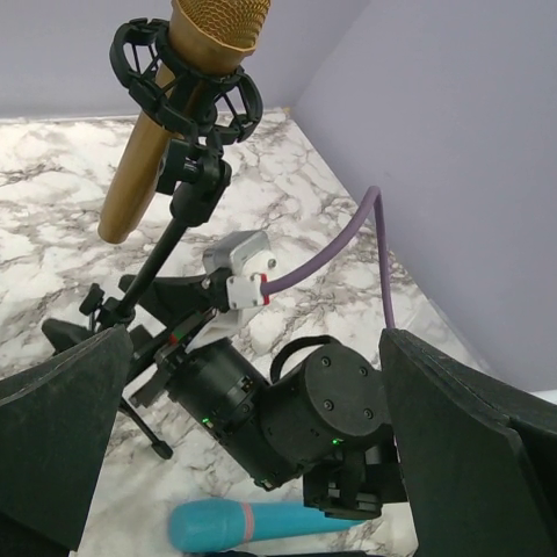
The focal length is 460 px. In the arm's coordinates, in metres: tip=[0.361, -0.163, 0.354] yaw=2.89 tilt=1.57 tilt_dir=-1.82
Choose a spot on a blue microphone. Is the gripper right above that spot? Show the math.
Blue microphone: at (208, 525)
Spot straight below the gripper: (56, 529)
Offset right in the image: about 0.120 m
Offset up in the image: about 0.011 m
Image right, in the arm's axes = (cos(yaw), sin(yaw)) = (cos(2.89), sin(2.89)) = (-0.969, 0.249)
Image up, in the arm's axes = (-sin(yaw), cos(yaw)) = (-0.249, -0.969)
Move = offset right * image right + offset up * image up = 0.120 * (-0.969, 0.249) + 0.011 * (-0.249, -0.969) = (-0.119, 0.019) m
Goal = tip + move = (0.361, -0.163) + (-0.119, 0.019) = (0.242, -0.144) m
Length of the move = sqrt((-0.119)^2 + 0.019^2) = 0.121 m
Lined up (within 0.02 m)? 0.121 >= 0.02, so no
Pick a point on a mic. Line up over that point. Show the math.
Mic: at (212, 34)
Spot straight below the gripper: (56, 529)
Offset right in the image: about -0.039 m (measured in the arm's xy plane; from this camera angle, the point appears right of the landing spot)
Offset up in the image: about 0.164 m
Image right, in the arm's axes = (cos(yaw), sin(yaw)) = (cos(2.89), sin(2.89)) = (-0.969, 0.249)
Image up, in the arm's axes = (-sin(yaw), cos(yaw)) = (-0.249, -0.969)
Move = offset right * image right + offset up * image up = -0.039 * (-0.969, 0.249) + 0.164 * (-0.249, -0.969) = (-0.003, -0.169) m
Goal = tip + move = (0.361, -0.163) + (-0.003, -0.169) = (0.358, -0.332) m
Length of the move = sqrt((-0.003)^2 + (-0.169)^2) = 0.169 m
Lined up before moving (within 0.02 m)? 0.169 >= 0.02, so no
